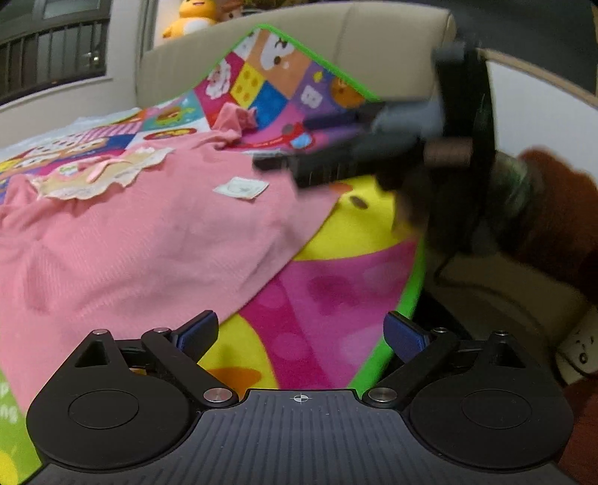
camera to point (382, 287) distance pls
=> About 8.7 in.
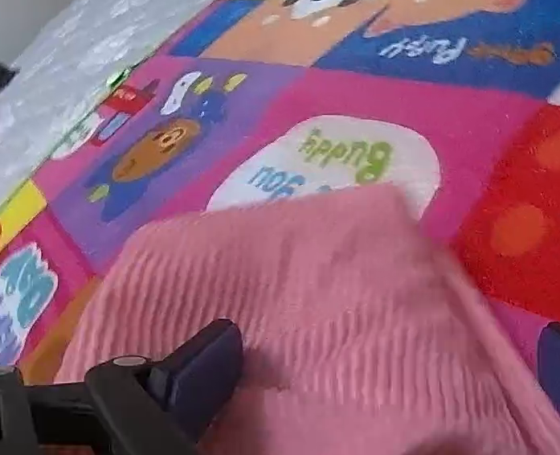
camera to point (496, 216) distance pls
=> About 8.7 in.
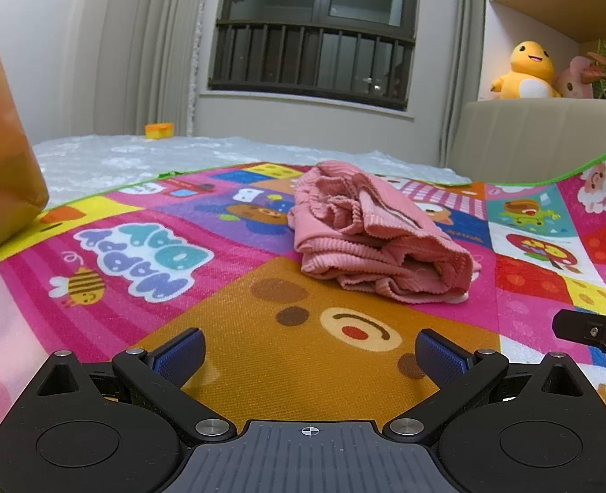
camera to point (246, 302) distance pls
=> About 7.9 in.
